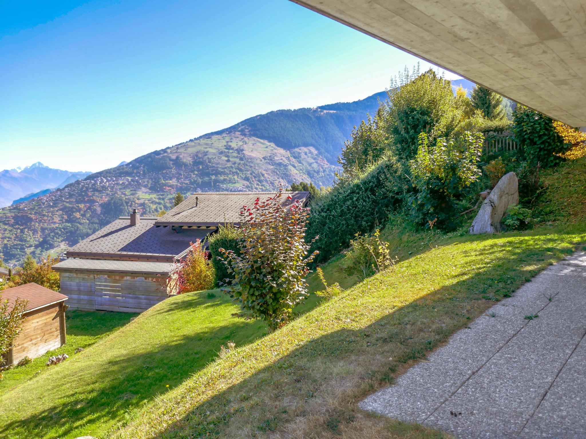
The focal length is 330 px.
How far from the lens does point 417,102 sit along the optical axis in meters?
13.7

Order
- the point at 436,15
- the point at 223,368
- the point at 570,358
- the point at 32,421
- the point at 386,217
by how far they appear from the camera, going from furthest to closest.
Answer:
the point at 386,217
the point at 32,421
the point at 223,368
the point at 570,358
the point at 436,15

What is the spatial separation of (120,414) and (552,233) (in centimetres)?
1078

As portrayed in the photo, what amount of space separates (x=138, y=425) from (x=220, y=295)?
861 centimetres

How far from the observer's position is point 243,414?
3422mm

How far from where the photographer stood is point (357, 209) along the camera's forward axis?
14672 mm

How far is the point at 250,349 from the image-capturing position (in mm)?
5617

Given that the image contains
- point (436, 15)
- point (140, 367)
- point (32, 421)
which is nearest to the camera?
point (436, 15)

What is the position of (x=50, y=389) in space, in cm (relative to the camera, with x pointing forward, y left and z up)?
(810, 589, -412)

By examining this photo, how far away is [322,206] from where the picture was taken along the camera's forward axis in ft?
51.3

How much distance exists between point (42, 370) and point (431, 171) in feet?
48.5

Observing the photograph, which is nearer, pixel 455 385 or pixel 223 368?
pixel 455 385

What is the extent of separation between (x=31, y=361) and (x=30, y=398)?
738 centimetres

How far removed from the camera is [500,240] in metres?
8.43

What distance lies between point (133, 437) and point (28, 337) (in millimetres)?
13231

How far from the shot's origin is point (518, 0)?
8.43 ft

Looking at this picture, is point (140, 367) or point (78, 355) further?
point (78, 355)

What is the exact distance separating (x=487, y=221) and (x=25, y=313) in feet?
56.8

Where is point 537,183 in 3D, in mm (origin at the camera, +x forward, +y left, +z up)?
(10945, -8009, 1196)

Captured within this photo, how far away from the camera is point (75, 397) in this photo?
287 inches

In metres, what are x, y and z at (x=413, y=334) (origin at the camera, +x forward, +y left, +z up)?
(4.38, -1.58, -1.51)

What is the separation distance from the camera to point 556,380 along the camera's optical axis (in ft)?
10.3
